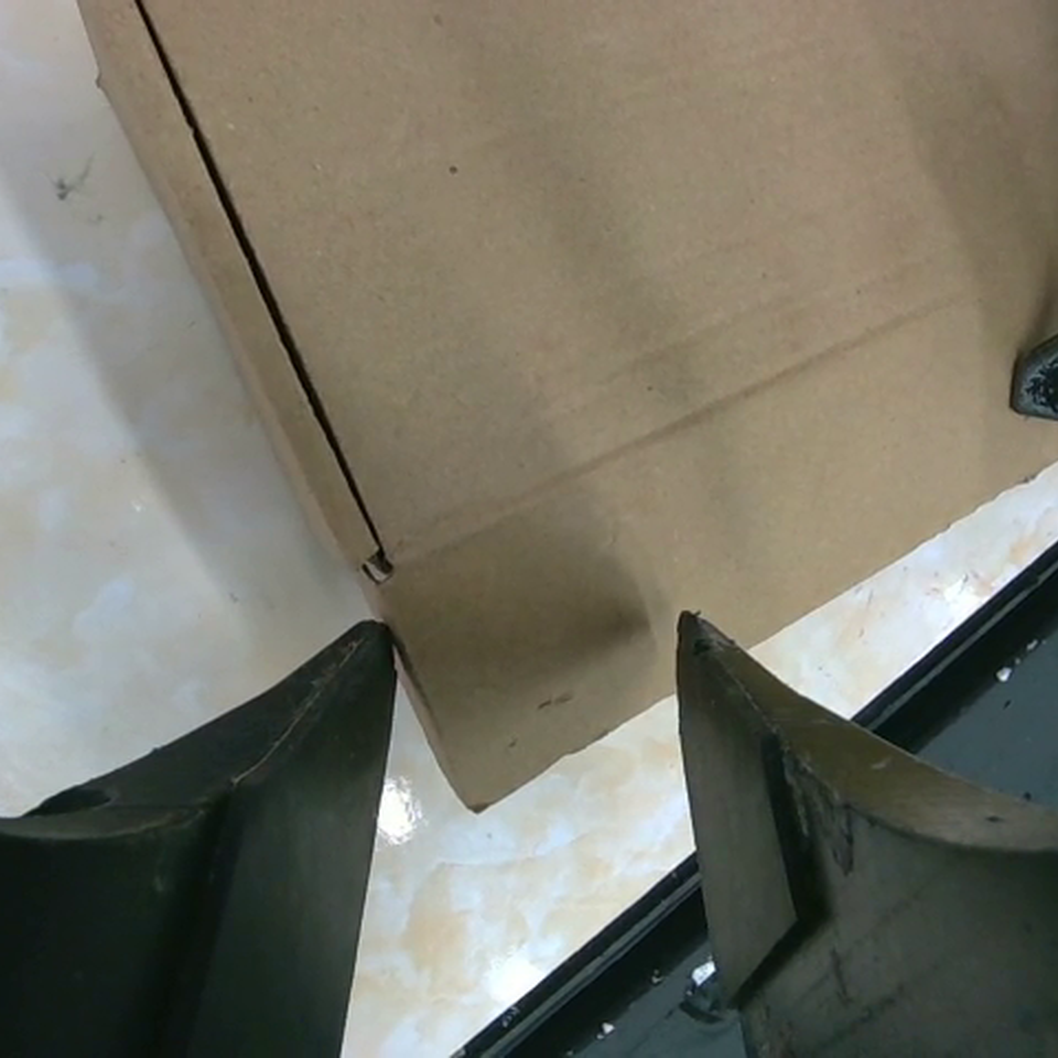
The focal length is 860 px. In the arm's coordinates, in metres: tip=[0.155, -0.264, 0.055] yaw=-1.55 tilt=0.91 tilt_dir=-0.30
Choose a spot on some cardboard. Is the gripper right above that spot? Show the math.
Cardboard: pixel (631, 309)
Spot straight below the gripper: (532, 641)
Error right in the image ≈ 0.013 m
Error up in the image ≈ 0.055 m
Image right, in the arm's axes = (cos(yaw), sin(yaw)) = (cos(-1.55), sin(-1.55)) = (0.021, -1.000)
Image up, in the arm's axes = (-sin(yaw), cos(yaw)) = (1.000, 0.021)
Move = error right * image right + error up * image up = 0.013 * (0.021, -1.000) + 0.055 * (1.000, 0.021) = (0.055, -0.012) m
Target = tip + move = (0.155, -0.264) + (0.055, -0.012) = (0.210, -0.276) m
Length of the move = sqrt(0.055^2 + (-0.012)^2) = 0.056 m
Lined up (within 0.02 m)? 0.056 >= 0.02, so no
